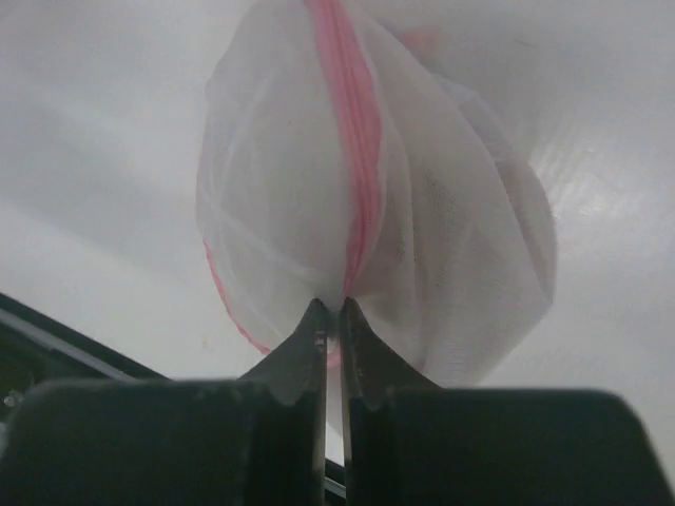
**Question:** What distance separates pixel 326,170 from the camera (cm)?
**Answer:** 19.9 cm, roughly.

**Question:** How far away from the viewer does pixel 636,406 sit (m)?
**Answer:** 0.206 m, roughly.

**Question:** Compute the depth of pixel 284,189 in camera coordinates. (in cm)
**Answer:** That's 20.9 cm.

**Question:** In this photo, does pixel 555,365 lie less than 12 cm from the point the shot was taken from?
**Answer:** No.

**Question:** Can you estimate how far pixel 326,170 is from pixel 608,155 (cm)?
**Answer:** Looks like 12.6 cm.

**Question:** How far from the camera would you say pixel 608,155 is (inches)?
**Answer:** 7.1 in or so.

